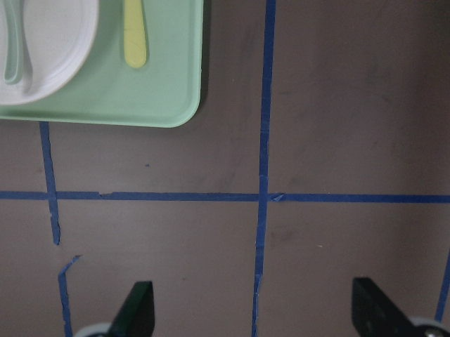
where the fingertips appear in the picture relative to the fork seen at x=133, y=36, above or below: Below.
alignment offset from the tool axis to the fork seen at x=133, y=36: Left by 4.3 inches and up by 6.9 inches.
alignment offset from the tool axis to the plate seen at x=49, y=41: Left by 7.6 inches and up by 6.7 inches.
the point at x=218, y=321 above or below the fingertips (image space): Below.
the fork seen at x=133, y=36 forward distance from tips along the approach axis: 7.6 inches.
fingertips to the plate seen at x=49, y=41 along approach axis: 7.4 inches.
